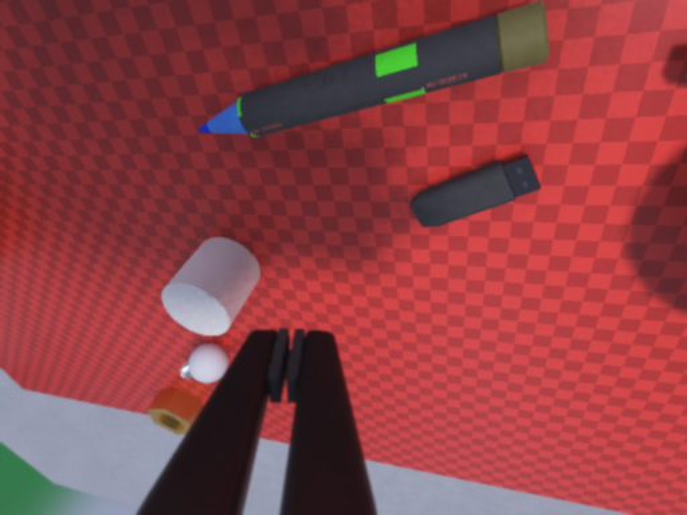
Let me know whether the marker near [393, 74] is farther from the camera than 20 centimeters. Write 1 for yes and 0 for no.
0
From the camera, how far is the plug near [475, 191] in cm? Tell me briefly.
Its depth is about 15.5 centimeters.
How much distance separates the camera from the cylinder near [212, 286] in cm? Tell me briefly.
Looks like 19.6 centimeters.
Tell me the distance from the viewpoint to the nut near [175, 407]. Use cm. Tell me briefly.
34.1 centimeters, roughly.
Give me the depth of the bulb near [205, 364]. Use cm. Tell me briefly.
Maybe 27.1 centimeters.
From this vantage point, how far off is the surface at [603, 211] in cm? Tell me briefly.
Roughly 15.7 centimeters from the viewpoint.
Which object lies further away from the lens, the surface at [228, 254] or the surface at [95, 18]? Tell me briefly.
The surface at [228, 254], by depth.
Of the surface at [597, 435] and the surface at [171, 287], which has the smaller depth? Tell me briefly.
The nearer one is the surface at [171, 287].
